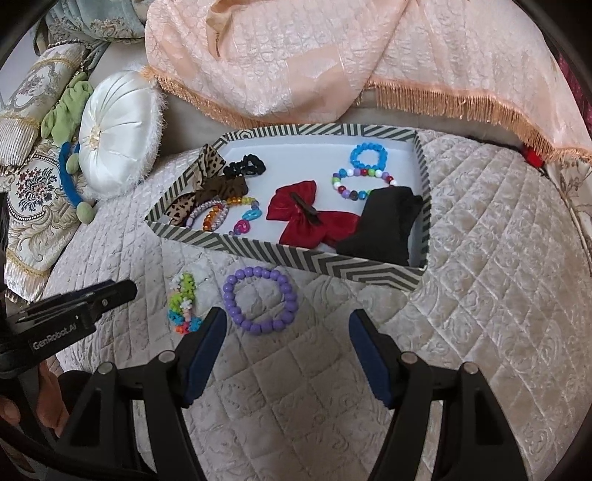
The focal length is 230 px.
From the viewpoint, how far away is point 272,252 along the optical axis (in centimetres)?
19.2

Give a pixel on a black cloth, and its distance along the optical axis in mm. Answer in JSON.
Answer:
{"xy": [385, 222], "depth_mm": 162}

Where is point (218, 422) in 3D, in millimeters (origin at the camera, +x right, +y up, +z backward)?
(-52, -129, -132)

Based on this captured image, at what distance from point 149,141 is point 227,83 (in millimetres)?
228

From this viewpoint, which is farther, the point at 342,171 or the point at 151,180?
the point at 151,180

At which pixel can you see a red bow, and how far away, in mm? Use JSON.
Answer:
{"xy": [311, 219], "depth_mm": 209}

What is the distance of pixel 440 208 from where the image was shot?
0.665ft

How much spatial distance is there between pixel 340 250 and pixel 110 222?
502 mm

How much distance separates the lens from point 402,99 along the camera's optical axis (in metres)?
0.274

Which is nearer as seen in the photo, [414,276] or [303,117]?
[414,276]

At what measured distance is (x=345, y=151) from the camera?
298mm

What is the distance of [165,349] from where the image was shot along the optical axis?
18.2 centimetres

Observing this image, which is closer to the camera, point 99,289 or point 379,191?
point 99,289

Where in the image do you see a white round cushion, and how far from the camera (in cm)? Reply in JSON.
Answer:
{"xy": [118, 133], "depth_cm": 36.6}

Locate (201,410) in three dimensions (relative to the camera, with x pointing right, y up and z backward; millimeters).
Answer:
(-67, -126, -140)

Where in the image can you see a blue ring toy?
(69, 178)

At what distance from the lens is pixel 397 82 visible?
0.254m

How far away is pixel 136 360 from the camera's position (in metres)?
0.179

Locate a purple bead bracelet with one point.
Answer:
(260,300)

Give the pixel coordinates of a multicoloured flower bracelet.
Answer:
[183,303]

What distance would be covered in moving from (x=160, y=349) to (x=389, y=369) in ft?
0.671

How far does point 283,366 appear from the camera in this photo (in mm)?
154

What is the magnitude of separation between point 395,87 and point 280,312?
0.374 m
